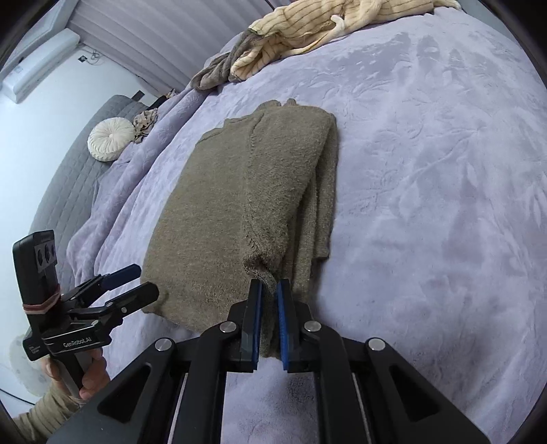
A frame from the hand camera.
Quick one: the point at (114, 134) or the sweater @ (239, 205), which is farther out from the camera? point at (114, 134)
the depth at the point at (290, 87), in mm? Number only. 264
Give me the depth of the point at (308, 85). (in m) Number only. 0.243
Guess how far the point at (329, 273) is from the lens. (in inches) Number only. 5.5
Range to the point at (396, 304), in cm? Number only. 10.2
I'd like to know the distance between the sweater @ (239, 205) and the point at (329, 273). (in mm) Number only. 89
